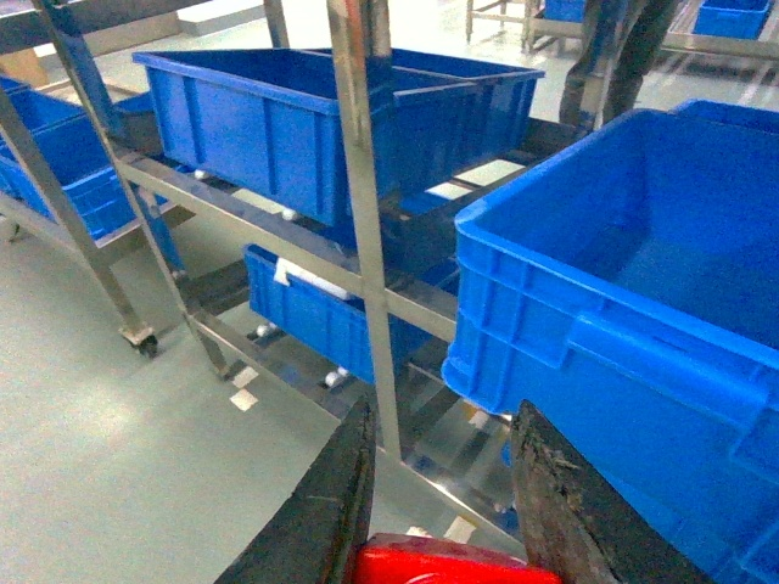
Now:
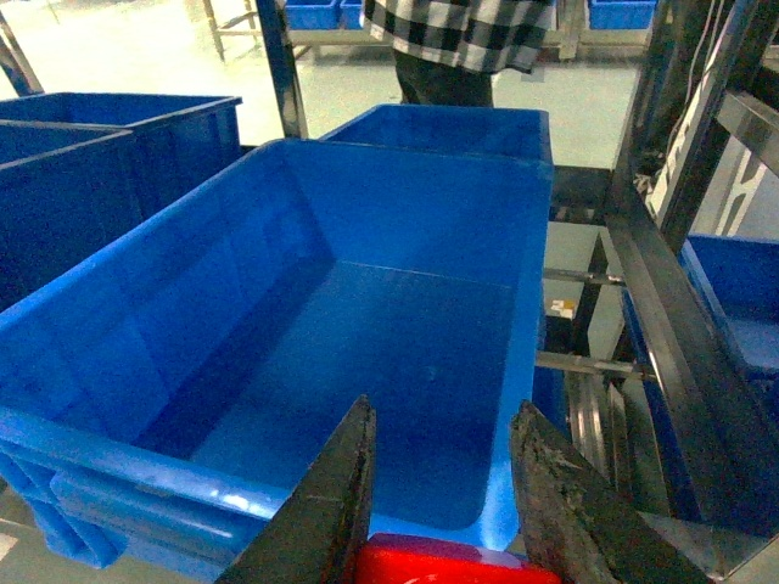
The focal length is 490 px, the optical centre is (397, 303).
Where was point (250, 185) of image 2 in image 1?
[618, 143]
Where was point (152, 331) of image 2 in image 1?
[539, 244]
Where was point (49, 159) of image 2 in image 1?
[430, 94]
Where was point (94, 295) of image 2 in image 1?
[535, 198]
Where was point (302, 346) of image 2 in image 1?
hidden
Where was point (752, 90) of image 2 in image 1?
out of view
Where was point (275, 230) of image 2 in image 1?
[611, 191]
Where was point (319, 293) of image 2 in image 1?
[637, 258]
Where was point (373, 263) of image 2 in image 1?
[689, 244]
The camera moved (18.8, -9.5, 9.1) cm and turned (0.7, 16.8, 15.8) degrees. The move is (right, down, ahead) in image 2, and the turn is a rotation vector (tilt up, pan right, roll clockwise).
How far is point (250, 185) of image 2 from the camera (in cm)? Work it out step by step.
Same point in image 1: (618, 143)
Lens distortion: small
Corrected for the turn = (618, 143) rotated by (-0.7, -16.8, -15.8) degrees = (417, 129)
Parallax in x = 417 − 250 = 167 px
Pixels from centre = 417 − 397 = 20 px
Depth = (focal length × move right − pixels from centre × move ahead) / parallax = (490 × 18.8 − 20 × 9.1) / 167 = (9212 − 182) / 167 = 9030 / 167 = 54.1 cm
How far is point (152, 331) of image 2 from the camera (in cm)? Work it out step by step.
Same point in image 1: (539, 244)
Lens distortion: small
Corrected for the turn = (539, 244) rotated by (-0.7, -16.8, -15.8) degrees = (374, 236)
Parallax in x = 374 − 152 = 222 px
Pixels from centre = 374 − 397 = -23 px
Depth = (focal length × move right − pixels from centre × move ahead) / parallax = (490 × 18.8 − (-23) × 9.1) / 222 = (9212 − (-209.3)) / 222 = 9421.3 / 222 = 42.4 cm
